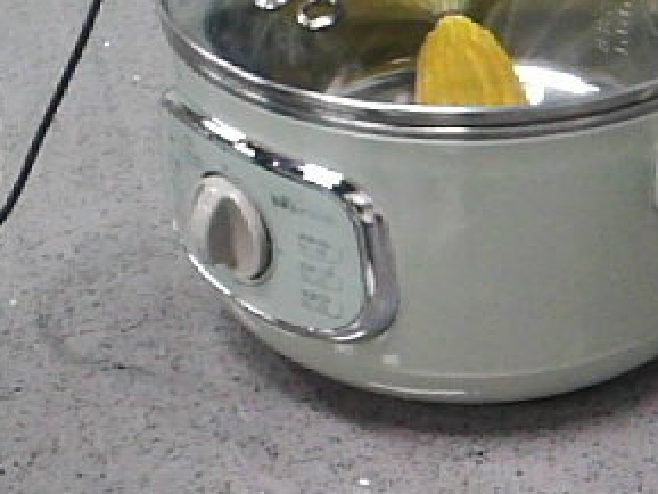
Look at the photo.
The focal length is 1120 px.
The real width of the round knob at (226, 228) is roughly 0.028 m.
